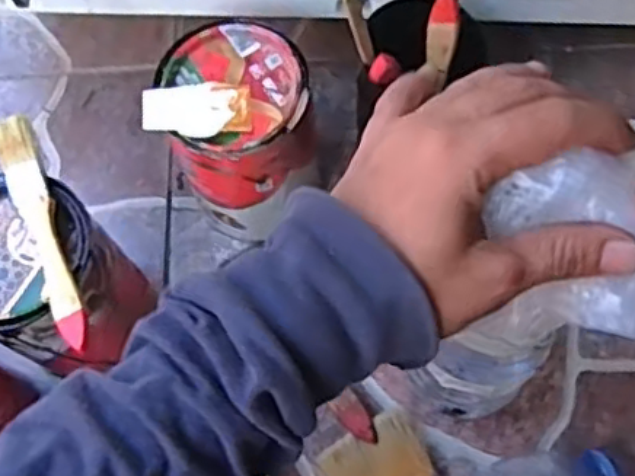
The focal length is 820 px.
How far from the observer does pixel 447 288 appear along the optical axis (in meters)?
0.277

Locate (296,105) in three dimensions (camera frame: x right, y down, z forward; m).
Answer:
(-0.012, -0.083, 0.524)

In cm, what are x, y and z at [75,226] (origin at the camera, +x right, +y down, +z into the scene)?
(-14.5, -0.6, 50.3)

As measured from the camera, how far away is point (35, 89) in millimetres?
713

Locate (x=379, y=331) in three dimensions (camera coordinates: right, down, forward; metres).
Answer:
(0.021, 0.031, 0.267)

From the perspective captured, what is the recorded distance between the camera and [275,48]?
541 millimetres

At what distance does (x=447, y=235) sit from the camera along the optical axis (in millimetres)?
274

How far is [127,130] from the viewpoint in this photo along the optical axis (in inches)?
26.85

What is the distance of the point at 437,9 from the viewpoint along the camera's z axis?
51.6 cm

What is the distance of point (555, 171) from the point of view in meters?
0.293

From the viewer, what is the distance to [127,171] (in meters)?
0.671

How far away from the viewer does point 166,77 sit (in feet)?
1.777
